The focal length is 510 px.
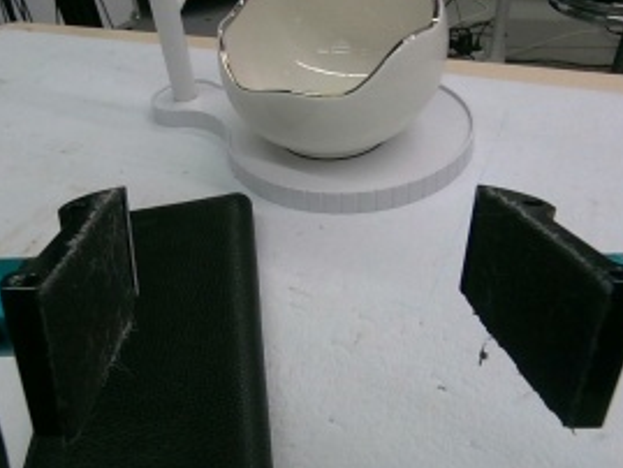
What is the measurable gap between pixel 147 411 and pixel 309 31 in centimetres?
26.9

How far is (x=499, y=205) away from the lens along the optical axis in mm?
103

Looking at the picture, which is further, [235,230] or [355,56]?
[355,56]

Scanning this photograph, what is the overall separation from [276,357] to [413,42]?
6.69 inches

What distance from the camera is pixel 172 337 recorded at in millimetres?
214

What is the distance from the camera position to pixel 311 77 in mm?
353

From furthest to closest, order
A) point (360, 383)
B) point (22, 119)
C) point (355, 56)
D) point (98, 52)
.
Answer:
1. point (98, 52)
2. point (22, 119)
3. point (355, 56)
4. point (360, 383)

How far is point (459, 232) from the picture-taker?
28.5cm

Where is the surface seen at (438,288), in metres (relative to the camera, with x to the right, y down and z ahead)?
(0.062, 0.027, 0.254)

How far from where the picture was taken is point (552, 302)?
8.7 centimetres

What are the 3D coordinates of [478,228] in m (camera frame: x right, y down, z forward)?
(0.035, -0.001, 0.111)

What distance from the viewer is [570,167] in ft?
1.062

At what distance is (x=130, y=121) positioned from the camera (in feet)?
1.364

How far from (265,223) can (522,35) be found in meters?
2.189

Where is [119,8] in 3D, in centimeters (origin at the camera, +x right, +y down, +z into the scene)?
(-99.9, -117.4, 254.5)

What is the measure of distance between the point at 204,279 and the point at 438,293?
0.114m

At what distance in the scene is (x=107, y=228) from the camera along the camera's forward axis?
0.091m

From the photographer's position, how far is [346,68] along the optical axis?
0.352 m

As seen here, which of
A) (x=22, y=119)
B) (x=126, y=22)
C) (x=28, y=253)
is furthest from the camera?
(x=126, y=22)

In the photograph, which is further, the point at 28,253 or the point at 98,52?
the point at 98,52

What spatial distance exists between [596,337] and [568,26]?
8.079 feet

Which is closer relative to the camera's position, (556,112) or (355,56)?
(355,56)

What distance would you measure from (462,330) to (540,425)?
50 mm
